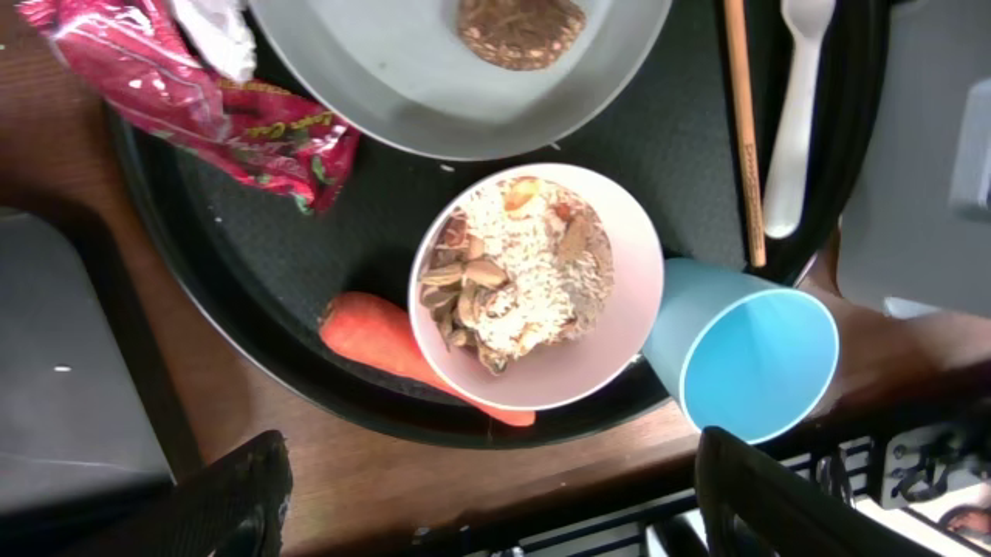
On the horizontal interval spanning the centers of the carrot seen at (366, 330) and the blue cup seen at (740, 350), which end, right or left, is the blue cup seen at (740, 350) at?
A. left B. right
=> B
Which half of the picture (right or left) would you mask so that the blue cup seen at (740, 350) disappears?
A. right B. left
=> A
